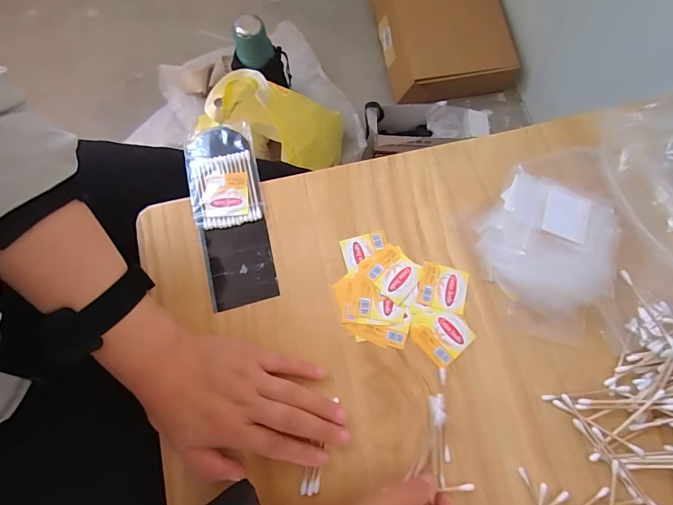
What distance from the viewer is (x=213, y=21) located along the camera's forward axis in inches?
42.24

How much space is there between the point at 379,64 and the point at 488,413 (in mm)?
1041

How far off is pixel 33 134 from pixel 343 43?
3.426 ft

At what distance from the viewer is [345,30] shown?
1.088 metres

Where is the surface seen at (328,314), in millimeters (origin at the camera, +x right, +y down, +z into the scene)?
(-7, 54, 332)

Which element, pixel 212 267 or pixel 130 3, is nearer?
pixel 212 267

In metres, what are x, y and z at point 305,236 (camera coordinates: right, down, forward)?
(-0.029, -0.015, 0.355)

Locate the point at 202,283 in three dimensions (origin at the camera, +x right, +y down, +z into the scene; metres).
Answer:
(-0.120, 0.028, 0.337)

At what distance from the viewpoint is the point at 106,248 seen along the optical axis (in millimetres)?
266

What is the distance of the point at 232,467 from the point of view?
0.289 meters

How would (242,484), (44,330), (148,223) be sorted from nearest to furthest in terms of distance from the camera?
(242,484)
(44,330)
(148,223)

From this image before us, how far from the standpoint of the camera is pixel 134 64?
3.356ft

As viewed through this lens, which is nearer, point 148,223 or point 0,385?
point 0,385

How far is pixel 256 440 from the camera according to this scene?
28.6 centimetres

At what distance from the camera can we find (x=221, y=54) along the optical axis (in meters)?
0.982

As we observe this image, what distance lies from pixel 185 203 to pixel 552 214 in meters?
0.336

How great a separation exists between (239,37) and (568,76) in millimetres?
1160

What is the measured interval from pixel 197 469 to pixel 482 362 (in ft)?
0.801

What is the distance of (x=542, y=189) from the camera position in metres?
0.338

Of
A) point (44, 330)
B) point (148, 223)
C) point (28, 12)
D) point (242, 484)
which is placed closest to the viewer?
point (242, 484)

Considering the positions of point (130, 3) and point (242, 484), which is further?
point (130, 3)

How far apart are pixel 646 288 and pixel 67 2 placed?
5.089 ft

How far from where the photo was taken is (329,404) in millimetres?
304
